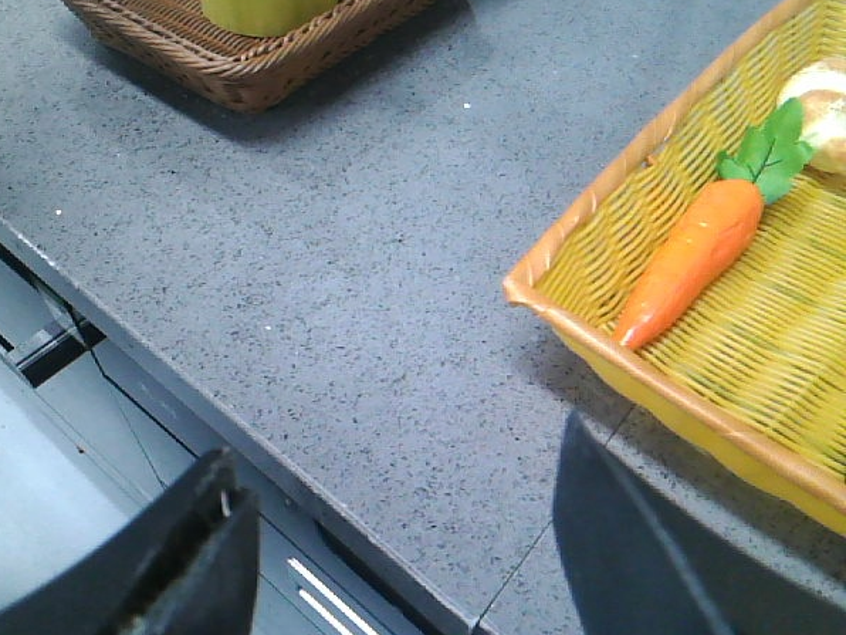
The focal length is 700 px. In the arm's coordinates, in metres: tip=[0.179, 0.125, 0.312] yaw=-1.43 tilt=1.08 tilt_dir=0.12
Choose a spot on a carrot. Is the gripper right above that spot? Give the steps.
Carrot: at (690, 262)
Going straight down, the gripper lands: below the image
Gap right in the image: about 0.162 m
Gap up in the image: about 0.208 m
Image right, in the arm's axes = (cos(yaw), sin(yaw)) = (cos(-1.43), sin(-1.43)) = (0.140, -0.990)
Image up, in the arm's axes = (-sin(yaw), cos(yaw)) = (0.990, 0.140)
Move = gap right * image right + gap up * image up = 0.162 * (0.140, -0.990) + 0.208 * (0.990, 0.140) = (0.229, -0.131) m
New position = tip + move = (0.179, 0.125) + (0.229, -0.131) = (0.408, -0.006) m
Length of the move = sqrt(0.229^2 + (-0.131)^2) = 0.264 m
Lined up (within 0.02 m)? 0.264 >= 0.02, so no
